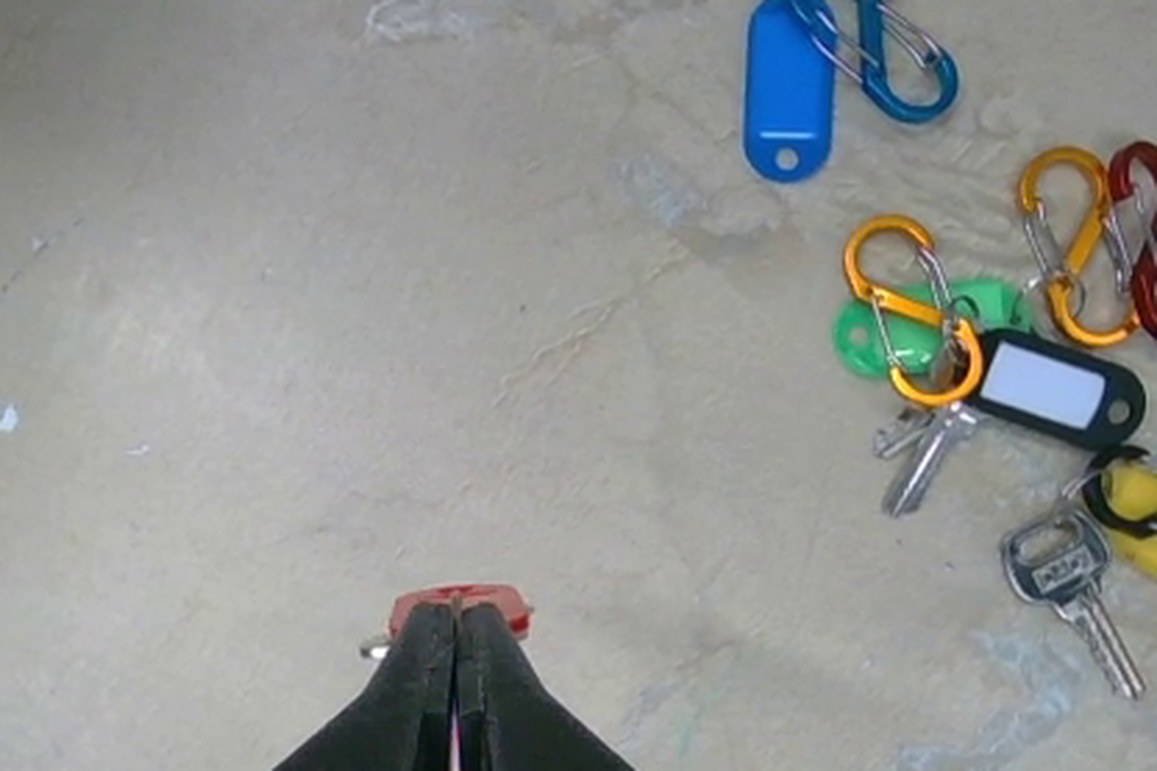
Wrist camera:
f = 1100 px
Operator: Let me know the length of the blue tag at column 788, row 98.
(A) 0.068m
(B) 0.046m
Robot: B
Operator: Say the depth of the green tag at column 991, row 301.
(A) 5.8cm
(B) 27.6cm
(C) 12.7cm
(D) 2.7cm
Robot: B
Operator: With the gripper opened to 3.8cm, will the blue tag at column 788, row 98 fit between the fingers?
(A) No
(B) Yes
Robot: B
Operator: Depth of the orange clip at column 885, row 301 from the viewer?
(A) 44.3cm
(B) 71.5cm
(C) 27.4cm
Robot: C
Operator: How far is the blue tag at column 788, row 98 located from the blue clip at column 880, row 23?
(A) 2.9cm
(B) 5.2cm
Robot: A
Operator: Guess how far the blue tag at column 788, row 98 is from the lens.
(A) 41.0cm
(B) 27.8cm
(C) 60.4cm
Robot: B
